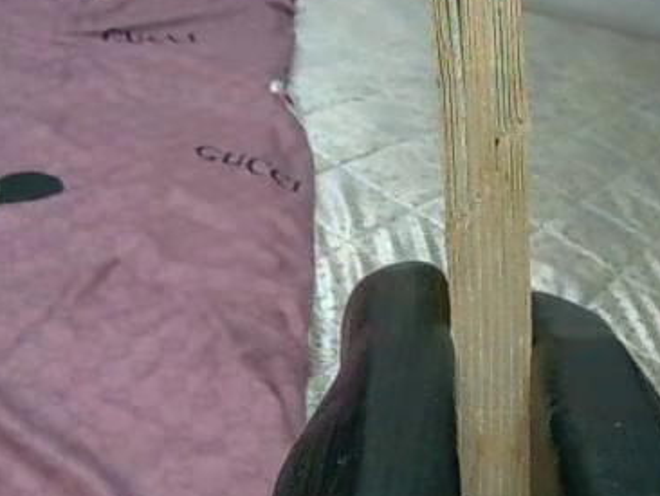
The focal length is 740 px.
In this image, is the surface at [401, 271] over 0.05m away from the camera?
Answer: yes
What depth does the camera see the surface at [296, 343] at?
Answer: 0.527m
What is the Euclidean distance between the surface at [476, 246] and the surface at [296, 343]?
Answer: 0.455m
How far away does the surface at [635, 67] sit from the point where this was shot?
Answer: 1.229m
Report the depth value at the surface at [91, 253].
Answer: 0.564m
